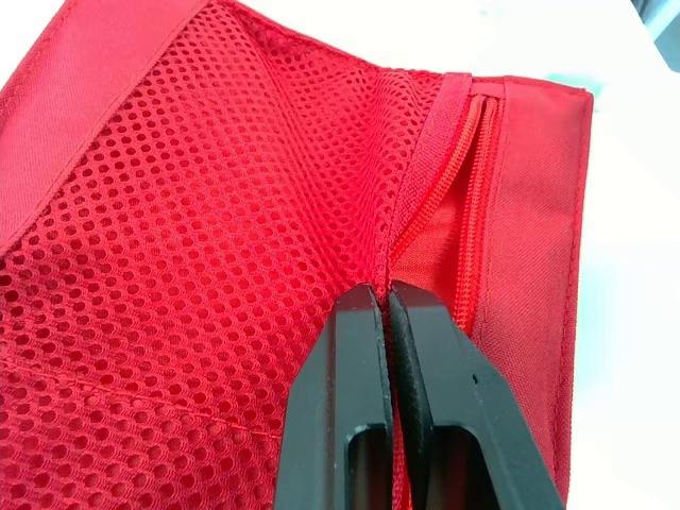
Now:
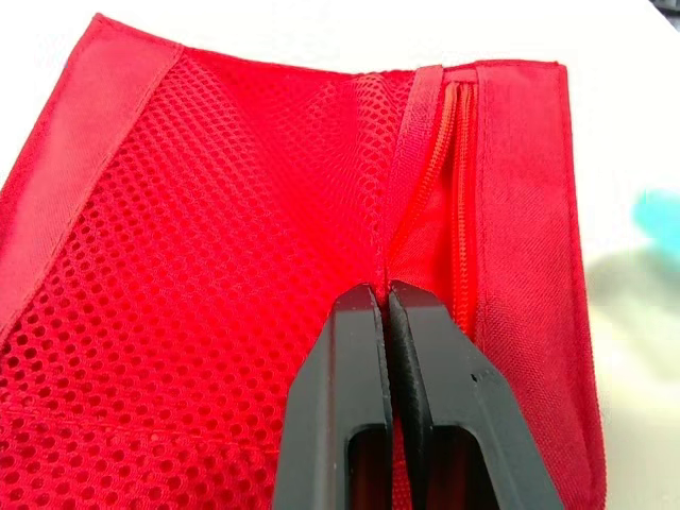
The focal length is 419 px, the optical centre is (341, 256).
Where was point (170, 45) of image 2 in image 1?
out of view
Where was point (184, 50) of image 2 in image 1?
out of view
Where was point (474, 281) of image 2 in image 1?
moved
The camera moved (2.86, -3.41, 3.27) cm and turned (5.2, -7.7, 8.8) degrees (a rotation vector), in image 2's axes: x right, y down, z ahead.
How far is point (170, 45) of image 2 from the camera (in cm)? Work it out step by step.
Same point in image 1: out of view, so can't triangulate
Depth by eye ≈ 15.5 cm
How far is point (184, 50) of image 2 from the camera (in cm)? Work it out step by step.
Same point in image 1: out of view, so can't triangulate
Depth by eye ≈ 15.4 cm
